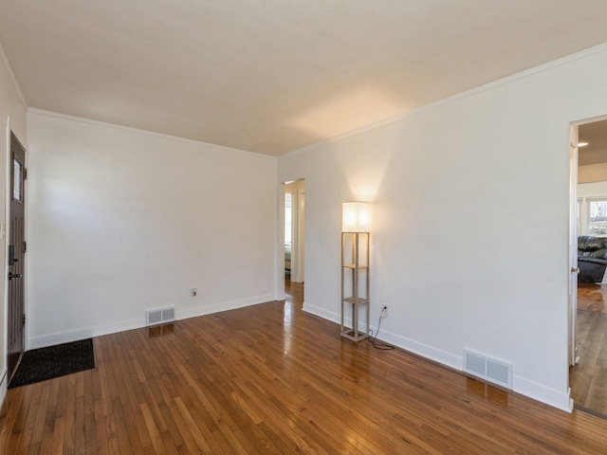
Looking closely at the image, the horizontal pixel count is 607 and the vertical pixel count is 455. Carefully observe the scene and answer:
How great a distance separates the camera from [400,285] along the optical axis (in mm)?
3270

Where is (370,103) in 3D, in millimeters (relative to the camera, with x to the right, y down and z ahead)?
(691, -1280, 2961)

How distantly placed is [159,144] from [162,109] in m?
0.99

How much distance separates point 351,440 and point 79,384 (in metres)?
2.34

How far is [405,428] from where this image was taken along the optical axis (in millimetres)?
1951

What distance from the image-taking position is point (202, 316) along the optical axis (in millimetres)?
4305

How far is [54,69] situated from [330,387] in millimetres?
3504

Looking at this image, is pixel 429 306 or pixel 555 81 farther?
pixel 429 306

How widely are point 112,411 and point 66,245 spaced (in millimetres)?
2165

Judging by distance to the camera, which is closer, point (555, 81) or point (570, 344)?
point (555, 81)

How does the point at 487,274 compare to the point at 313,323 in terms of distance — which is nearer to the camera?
the point at 487,274

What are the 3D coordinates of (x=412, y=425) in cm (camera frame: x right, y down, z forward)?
(75, 137, 199)

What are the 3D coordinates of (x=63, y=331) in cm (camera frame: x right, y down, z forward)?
(-280, 121, 334)

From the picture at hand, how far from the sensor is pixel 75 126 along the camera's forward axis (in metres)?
3.41

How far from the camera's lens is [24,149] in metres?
2.97

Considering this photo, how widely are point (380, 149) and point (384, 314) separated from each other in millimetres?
1995

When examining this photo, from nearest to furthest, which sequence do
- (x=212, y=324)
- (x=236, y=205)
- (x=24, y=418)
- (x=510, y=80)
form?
(x=24, y=418) → (x=510, y=80) → (x=212, y=324) → (x=236, y=205)

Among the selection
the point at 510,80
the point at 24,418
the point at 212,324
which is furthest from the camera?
the point at 212,324

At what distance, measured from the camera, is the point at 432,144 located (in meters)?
2.97

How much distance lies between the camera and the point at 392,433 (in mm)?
1906

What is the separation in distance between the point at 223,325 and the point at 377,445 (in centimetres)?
264

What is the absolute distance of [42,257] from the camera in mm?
3219

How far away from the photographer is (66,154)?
336 centimetres
